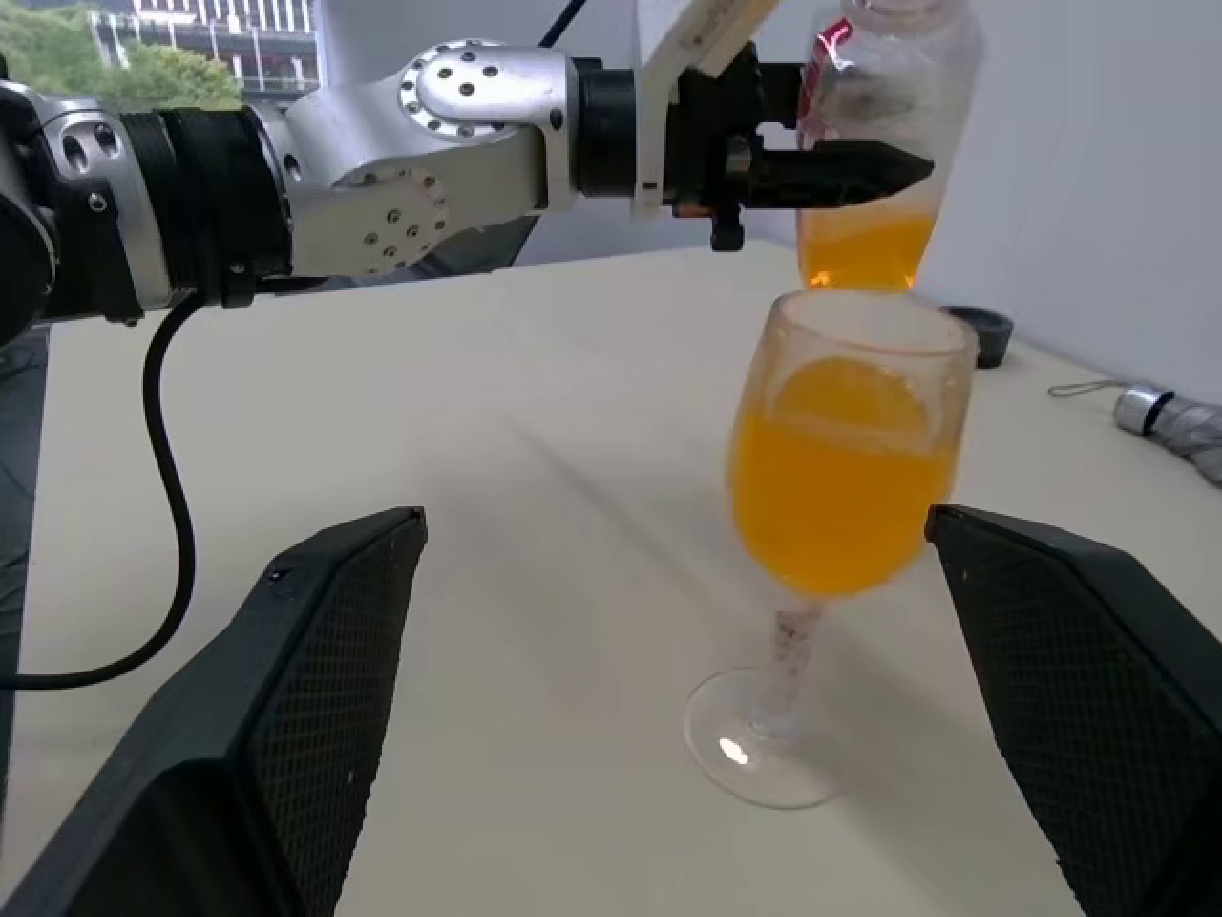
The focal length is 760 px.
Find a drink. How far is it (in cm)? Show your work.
Location: (837, 472)
Endpoints: (747, 546), (922, 403)
Size in pixels = sqrt((922 - 747)^2 + (546 - 403)^2) = 226 px
True size: about 6.9 cm
Depth = focal length * true size / size in pixels = 760 * 6.9 / 226 = 23.2 cm
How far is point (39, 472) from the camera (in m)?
0.43
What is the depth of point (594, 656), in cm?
33.4
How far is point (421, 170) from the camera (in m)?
0.28
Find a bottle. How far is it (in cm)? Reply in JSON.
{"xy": [892, 65], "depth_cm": 26.2}
